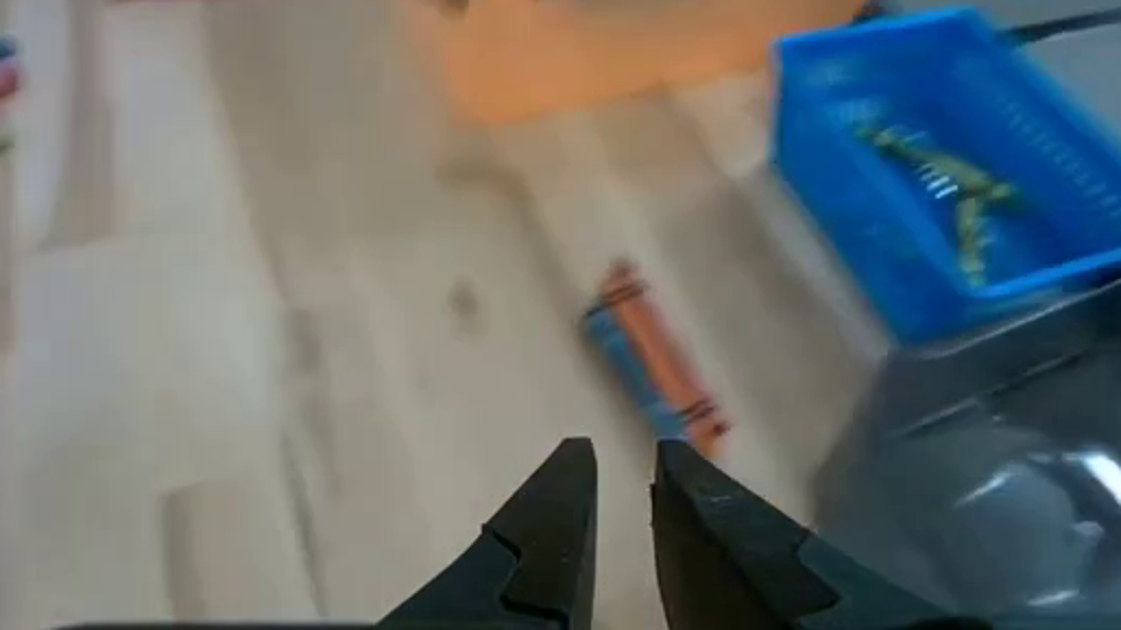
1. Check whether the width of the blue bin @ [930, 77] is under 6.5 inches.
Yep.
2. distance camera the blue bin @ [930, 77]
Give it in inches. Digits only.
14.1
